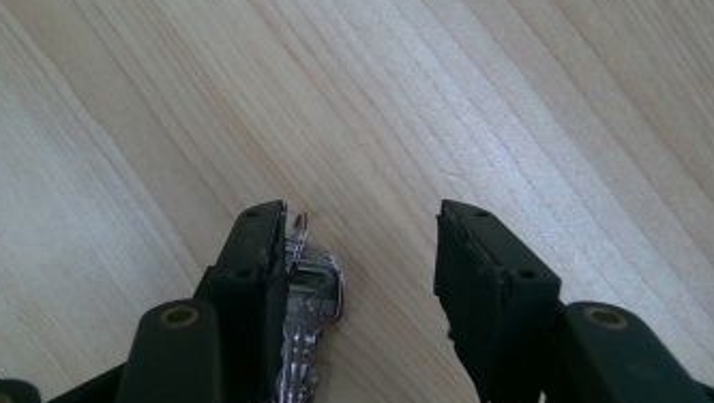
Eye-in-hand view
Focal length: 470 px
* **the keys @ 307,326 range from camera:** 0.14 meters
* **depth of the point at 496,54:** 0.15 meters
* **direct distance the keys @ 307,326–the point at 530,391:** 0.08 meters
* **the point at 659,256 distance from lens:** 0.15 meters
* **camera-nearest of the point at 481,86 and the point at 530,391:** The point at 530,391
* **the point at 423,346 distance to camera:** 0.15 meters
